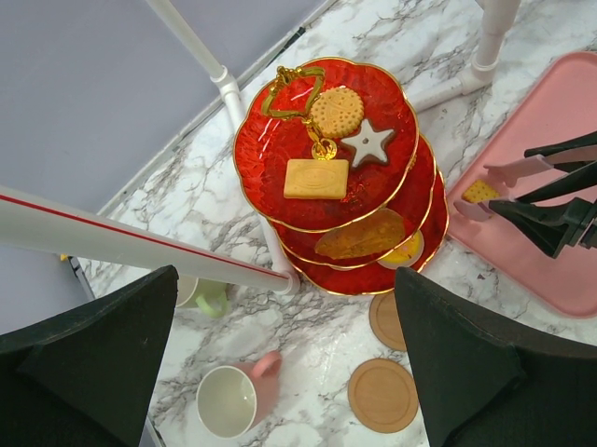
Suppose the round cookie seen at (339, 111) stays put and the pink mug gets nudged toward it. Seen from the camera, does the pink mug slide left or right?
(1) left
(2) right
(2)

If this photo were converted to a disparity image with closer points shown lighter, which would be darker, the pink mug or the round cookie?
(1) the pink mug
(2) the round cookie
(1)

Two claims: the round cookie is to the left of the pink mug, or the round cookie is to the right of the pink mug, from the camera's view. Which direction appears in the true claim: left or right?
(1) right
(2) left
(1)

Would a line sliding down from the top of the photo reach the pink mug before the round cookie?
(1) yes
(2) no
(2)

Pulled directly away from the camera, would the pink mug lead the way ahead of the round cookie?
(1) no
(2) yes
(2)

